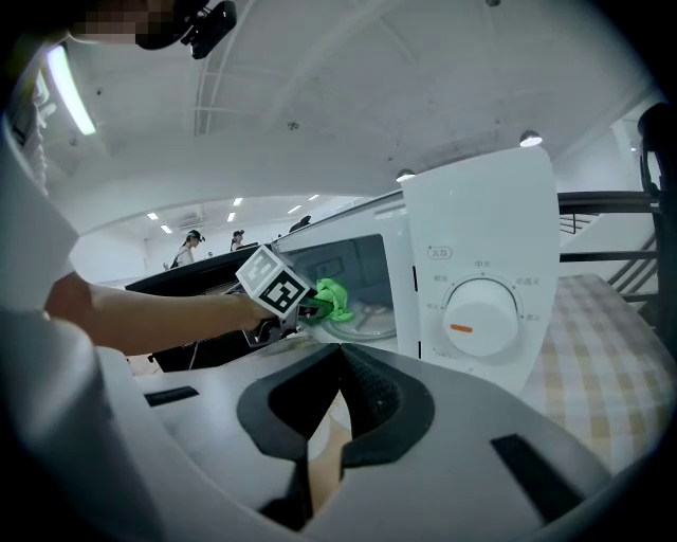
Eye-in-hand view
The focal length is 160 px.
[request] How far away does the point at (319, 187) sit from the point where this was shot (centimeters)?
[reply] About 392.4 cm from the camera.
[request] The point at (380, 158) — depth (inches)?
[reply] The depth is 164.7 in.
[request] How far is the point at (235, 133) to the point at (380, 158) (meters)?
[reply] Around 3.839 m, point to point.
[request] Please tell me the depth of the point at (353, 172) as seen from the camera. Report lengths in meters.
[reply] 4.218 m or so.
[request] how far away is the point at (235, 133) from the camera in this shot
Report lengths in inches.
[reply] The point at (235, 133) sits about 84.2 in away.
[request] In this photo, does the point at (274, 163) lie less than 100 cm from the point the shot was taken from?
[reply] No
